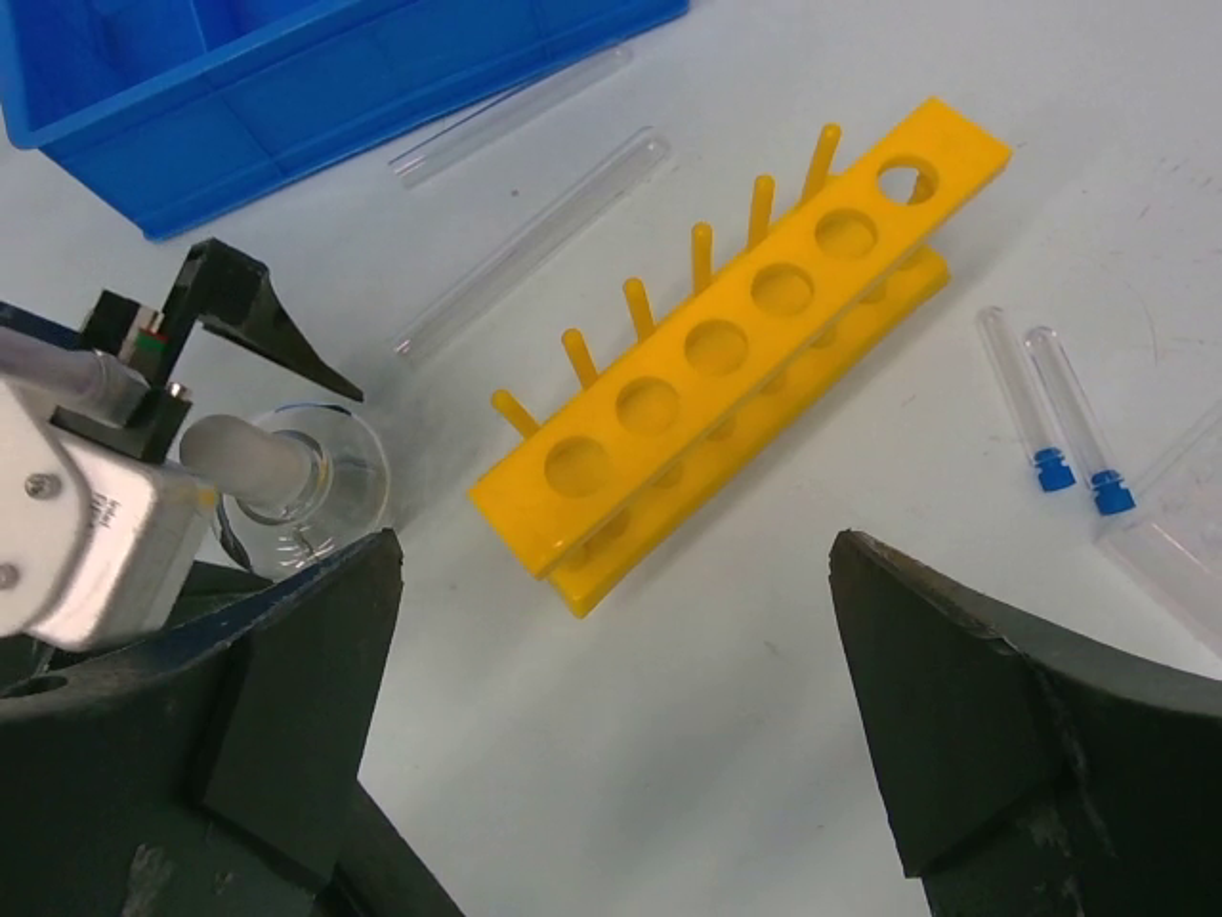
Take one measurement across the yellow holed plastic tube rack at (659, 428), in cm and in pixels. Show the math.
Real span ≈ 22.8 cm
Edge pixels: (502, 539), (961, 116)
Span in pixels = √((961 - 502)² + (539 - 116)²) = 624 px
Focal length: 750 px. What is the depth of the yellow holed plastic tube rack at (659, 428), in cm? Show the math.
Distance = focal length · real span / span in pixels = 750 · 22.8 / 624 = 27.4 cm
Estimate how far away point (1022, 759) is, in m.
0.079
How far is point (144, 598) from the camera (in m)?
0.176
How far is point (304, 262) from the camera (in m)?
0.405
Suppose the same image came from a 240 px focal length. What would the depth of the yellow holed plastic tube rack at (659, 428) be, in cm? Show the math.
Distance = focal length · real span / span in pixels = 240 · 22.8 / 624 = 8.8 cm
